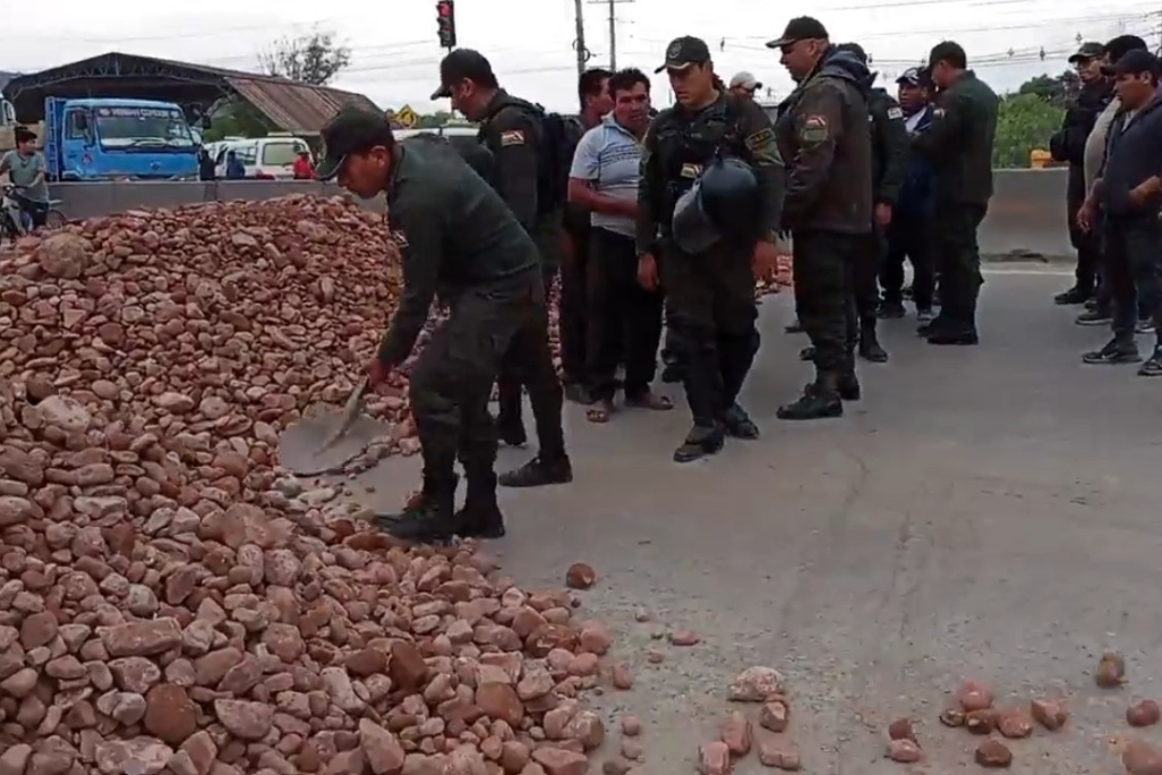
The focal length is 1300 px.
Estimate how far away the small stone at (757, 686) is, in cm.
343.6
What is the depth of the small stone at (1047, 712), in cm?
322.9
